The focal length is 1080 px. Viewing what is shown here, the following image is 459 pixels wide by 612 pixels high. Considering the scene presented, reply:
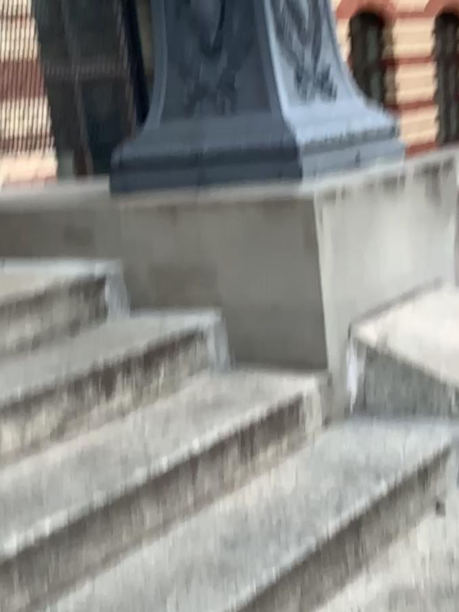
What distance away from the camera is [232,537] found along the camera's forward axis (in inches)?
81.9

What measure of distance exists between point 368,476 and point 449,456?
261 millimetres

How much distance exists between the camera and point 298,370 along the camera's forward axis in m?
2.73

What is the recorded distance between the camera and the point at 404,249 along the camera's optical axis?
10.0 feet

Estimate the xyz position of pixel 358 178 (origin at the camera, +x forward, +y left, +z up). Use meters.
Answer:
(2.83, -0.34, 0.33)

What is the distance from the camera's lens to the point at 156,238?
2.93 m

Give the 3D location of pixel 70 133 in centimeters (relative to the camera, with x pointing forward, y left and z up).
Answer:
(356, 51, 55)

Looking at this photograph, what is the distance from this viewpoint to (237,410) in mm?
2445

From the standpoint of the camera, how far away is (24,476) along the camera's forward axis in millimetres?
2099

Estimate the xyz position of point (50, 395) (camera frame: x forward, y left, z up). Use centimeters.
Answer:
(244, 40, -20)

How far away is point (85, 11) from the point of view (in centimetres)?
346

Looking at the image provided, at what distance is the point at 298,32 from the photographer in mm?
2995

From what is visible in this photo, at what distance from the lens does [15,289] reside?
8.97 feet
